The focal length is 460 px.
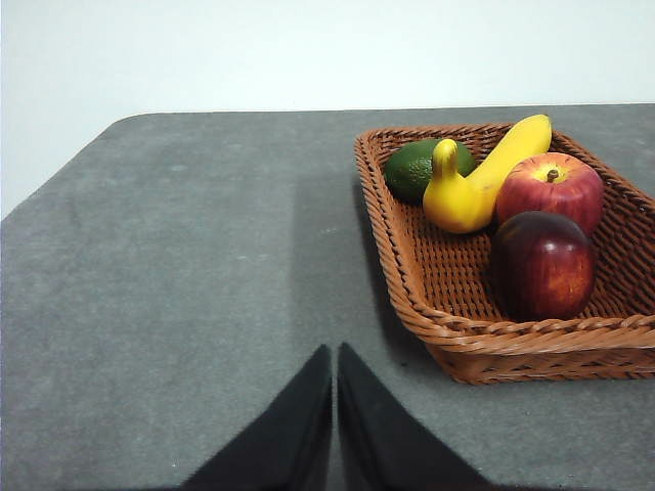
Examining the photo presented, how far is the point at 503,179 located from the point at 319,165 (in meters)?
0.230

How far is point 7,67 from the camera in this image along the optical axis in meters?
0.640

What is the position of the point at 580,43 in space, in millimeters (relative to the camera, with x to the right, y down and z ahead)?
(354, -293, 674)

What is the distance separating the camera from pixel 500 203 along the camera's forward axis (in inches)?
13.58

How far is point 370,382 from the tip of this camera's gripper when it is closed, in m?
0.026

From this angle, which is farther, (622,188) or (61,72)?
(61,72)

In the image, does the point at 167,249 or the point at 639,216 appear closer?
the point at 639,216

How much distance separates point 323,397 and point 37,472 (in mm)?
201

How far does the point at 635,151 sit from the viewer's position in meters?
0.558

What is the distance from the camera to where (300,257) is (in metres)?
0.373

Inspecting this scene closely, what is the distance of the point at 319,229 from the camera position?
1.341 feet

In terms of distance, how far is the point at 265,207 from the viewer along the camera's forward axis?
445 millimetres

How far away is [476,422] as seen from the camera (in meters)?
0.243

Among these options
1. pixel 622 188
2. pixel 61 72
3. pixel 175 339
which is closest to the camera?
pixel 175 339

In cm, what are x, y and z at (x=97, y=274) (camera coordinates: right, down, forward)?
(-18.0, 2.2, 35.4)

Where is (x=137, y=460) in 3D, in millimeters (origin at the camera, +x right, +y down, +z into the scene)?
(-96, 104, 226)

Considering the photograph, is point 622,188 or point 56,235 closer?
point 622,188

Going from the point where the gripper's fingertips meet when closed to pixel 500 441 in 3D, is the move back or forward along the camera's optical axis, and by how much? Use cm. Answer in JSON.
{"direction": "forward", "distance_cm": 11.1}

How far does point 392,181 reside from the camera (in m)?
0.415

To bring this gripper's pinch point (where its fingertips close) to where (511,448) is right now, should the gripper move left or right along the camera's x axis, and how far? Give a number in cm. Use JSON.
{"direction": "right", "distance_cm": 8.6}

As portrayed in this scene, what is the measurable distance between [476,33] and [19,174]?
71.7cm

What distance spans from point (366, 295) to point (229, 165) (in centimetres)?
27.9

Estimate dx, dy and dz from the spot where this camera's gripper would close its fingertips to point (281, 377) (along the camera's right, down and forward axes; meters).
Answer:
(-0.032, 0.047, 0.146)

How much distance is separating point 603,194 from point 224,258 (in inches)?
11.07

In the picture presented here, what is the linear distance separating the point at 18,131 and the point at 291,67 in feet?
1.360

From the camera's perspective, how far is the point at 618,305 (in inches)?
12.07

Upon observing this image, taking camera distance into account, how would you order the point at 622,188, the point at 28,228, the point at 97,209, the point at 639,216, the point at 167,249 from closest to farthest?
the point at 639,216
the point at 622,188
the point at 167,249
the point at 28,228
the point at 97,209
